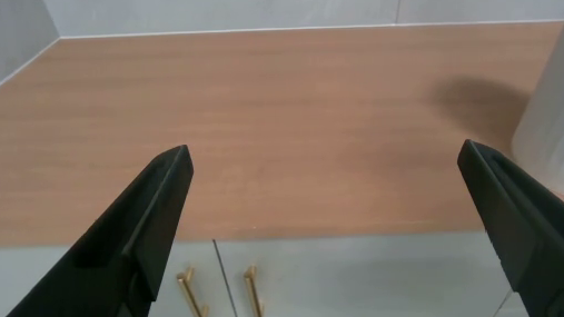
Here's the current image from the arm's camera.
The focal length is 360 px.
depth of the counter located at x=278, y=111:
0.569 metres
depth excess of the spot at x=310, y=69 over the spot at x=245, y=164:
0.223 metres
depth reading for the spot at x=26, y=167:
0.486 metres
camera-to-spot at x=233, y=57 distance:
0.755 metres
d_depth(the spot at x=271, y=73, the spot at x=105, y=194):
0.247 metres
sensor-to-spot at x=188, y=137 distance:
0.522 metres
